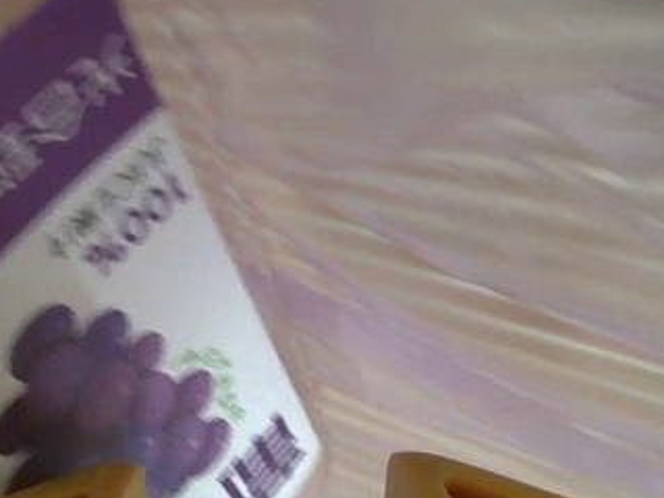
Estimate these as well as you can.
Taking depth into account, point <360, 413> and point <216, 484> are 1.0 inches apart.
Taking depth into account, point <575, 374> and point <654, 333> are 0.5 inches apart.
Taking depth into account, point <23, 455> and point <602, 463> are 2.6 inches apart.
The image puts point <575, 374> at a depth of 3.6 inches.
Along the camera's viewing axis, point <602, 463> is 4.0 inches out.
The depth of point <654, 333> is 3.2 inches.
